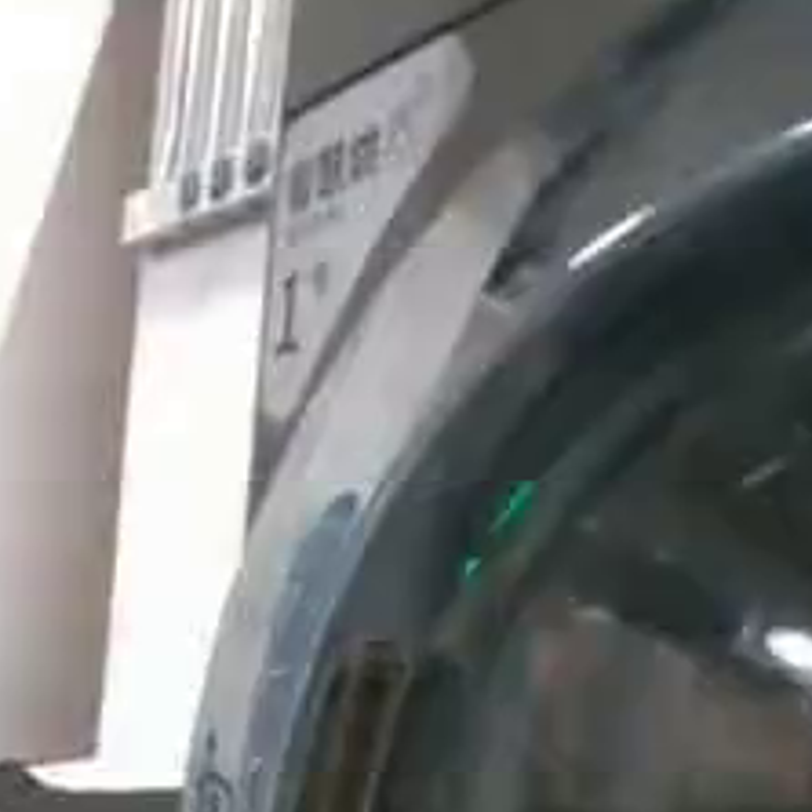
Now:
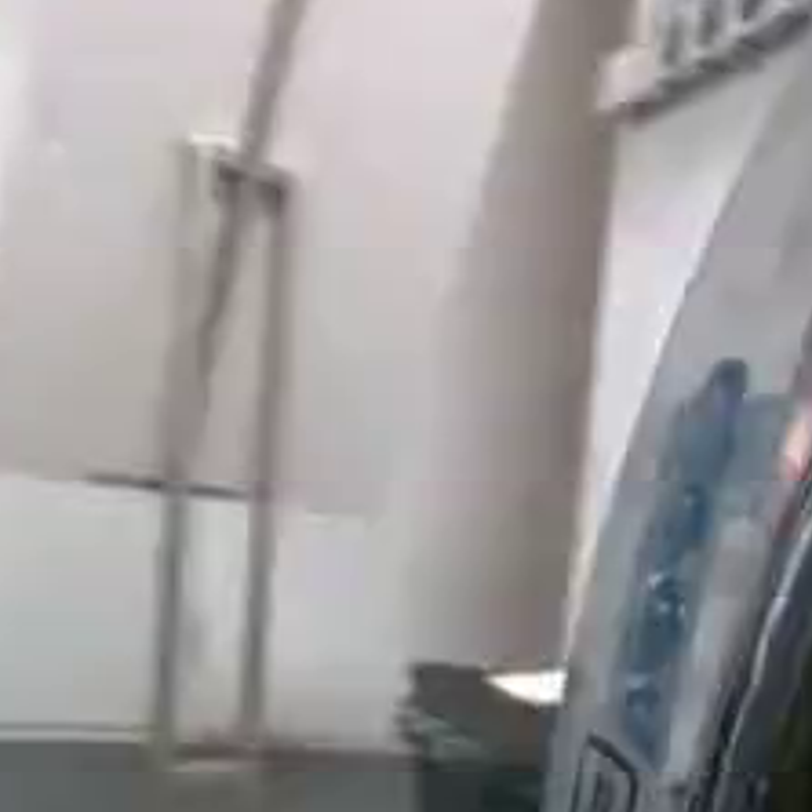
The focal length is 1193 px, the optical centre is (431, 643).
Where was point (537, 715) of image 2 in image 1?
[81, 801]
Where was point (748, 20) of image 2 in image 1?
[252, 183]
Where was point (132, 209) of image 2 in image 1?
out of view
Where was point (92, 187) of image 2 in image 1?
out of view
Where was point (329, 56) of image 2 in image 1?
out of view
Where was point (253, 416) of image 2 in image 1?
out of view
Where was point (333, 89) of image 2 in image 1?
out of view
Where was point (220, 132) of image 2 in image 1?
out of view
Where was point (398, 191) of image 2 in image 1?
out of view
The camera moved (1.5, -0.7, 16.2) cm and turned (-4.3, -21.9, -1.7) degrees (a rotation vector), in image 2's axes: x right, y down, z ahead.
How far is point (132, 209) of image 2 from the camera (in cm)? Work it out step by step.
In image 1: out of view, so can't triangulate
Estimated depth: about 131.5 cm
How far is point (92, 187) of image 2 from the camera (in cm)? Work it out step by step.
In image 1: out of view, so can't triangulate
Estimated depth: about 128.1 cm
